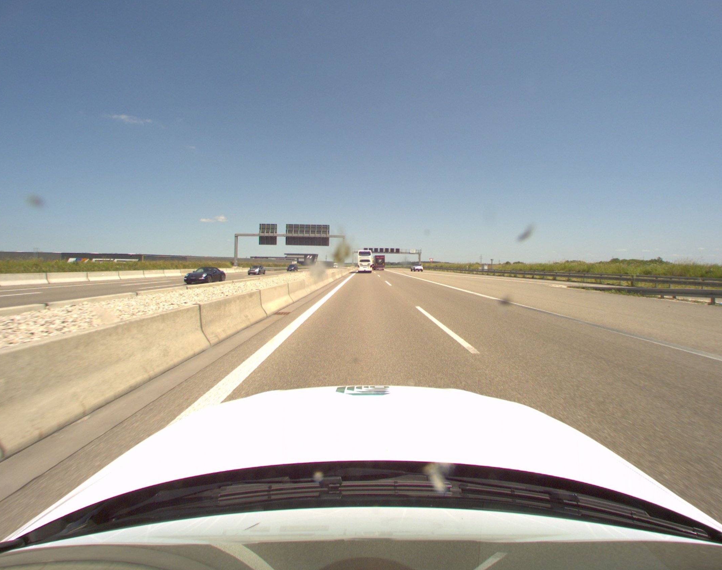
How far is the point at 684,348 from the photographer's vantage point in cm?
596

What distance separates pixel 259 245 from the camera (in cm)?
6568

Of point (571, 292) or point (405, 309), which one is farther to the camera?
point (571, 292)

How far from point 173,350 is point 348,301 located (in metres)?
9.03

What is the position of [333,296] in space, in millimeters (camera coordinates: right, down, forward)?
(-1379, 519, 16413)

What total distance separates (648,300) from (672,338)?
886 cm

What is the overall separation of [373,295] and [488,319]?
795 cm

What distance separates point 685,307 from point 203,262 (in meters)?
58.7

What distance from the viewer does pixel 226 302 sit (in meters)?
7.31

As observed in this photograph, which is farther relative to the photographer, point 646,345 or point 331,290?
point 331,290

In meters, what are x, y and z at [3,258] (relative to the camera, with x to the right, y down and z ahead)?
(-27.75, -2.08, 25.01)

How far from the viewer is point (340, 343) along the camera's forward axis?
6.52 metres

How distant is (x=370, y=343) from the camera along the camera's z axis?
655 cm

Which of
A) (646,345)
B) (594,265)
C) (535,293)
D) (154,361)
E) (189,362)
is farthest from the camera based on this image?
(594,265)

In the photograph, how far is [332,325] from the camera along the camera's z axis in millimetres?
8342

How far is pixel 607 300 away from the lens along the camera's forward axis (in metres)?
13.7

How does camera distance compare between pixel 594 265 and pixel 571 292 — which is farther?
pixel 594 265

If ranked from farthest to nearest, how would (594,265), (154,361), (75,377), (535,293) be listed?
(594,265) > (535,293) > (154,361) > (75,377)

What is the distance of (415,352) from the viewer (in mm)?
5794

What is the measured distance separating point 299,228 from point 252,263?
19.4m

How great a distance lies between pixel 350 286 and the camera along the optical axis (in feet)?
76.4

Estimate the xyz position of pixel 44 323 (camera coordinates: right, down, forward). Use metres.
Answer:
(-4.30, 0.50, 4.44)

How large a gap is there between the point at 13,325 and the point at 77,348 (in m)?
1.74
